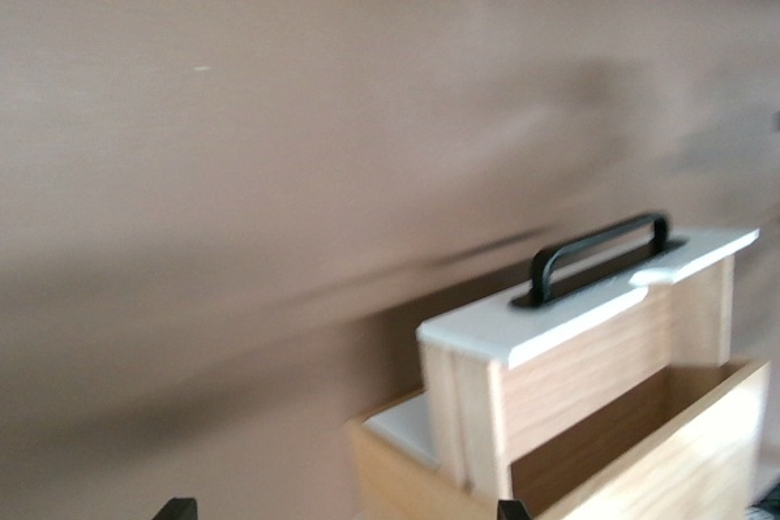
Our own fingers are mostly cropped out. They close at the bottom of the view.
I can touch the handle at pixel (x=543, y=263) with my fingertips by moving 12.2 centimeters to the right, 8.3 centimeters up and 19.3 centimeters forward.
